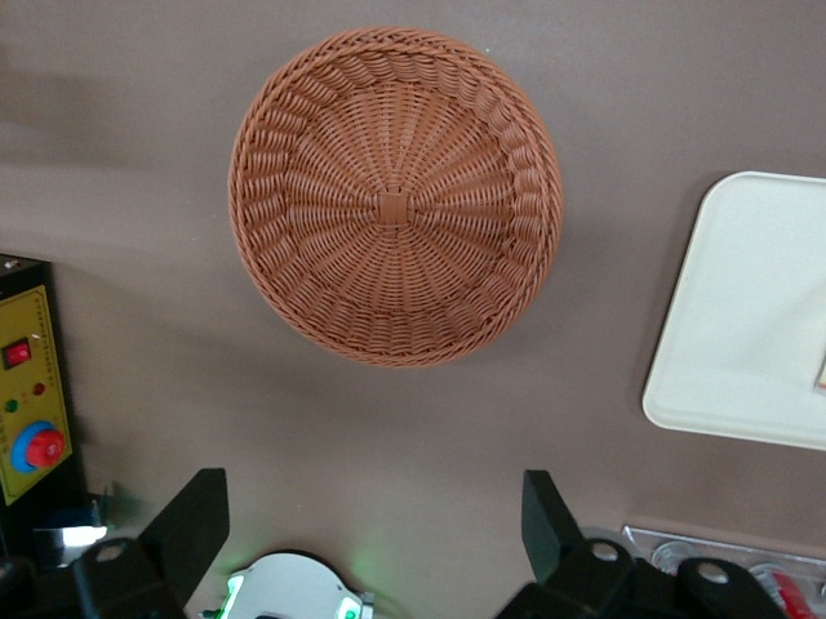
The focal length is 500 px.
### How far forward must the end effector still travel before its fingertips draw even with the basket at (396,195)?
32.9 centimeters

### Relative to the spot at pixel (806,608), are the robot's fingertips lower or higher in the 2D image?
higher

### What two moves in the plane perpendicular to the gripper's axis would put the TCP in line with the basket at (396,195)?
0.4 centimeters left / 11.3 centimeters up

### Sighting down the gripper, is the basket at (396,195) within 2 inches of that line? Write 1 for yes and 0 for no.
0

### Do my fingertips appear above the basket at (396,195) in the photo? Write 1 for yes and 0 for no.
0

